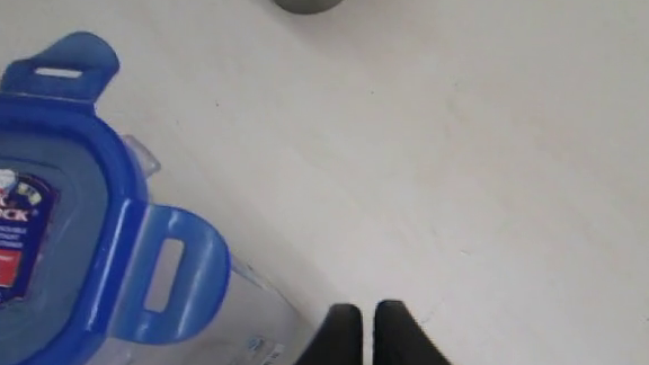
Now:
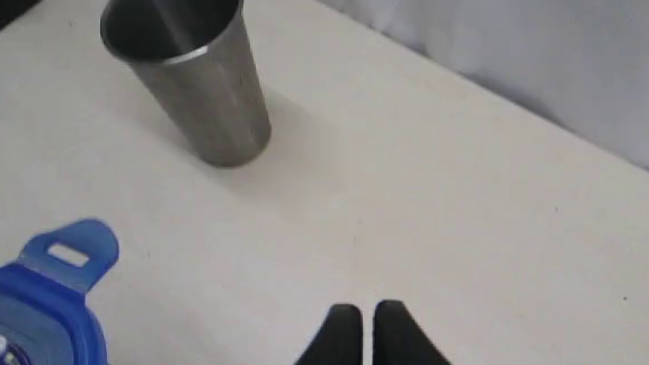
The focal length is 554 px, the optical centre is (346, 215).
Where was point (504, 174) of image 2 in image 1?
[641, 38]
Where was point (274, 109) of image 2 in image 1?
out of view
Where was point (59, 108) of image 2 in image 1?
out of view
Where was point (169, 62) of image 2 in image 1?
out of view
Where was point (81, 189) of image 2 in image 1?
[145, 30]
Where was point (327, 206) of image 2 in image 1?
[417, 66]
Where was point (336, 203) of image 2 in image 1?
[428, 63]
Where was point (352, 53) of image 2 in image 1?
out of view
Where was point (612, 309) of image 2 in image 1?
out of view
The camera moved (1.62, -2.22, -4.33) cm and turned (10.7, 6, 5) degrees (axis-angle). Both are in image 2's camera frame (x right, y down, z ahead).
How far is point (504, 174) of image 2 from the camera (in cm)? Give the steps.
Same point in image 1: (641, 38)
Lens distortion: small
Corrected for the turn = (641, 38) rotated by (-10.7, -6, -5) degrees = (549, 132)
Parallax in x = 549 - 504 = 45 px
Pixels from centre = 549 - 346 = 203 px
Depth = (focal length * move right - pixels from centre * move ahead) / parallax = (554 * 1.62 - 203 * (-4.33)) / 45 = (897.48 - (-878.99)) / 45 = 1776.47 / 45 = 39.5 cm
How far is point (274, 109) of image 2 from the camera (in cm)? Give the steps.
Same point in image 1: out of view, so can't triangulate
Estimated depth ≈ 45.6 cm
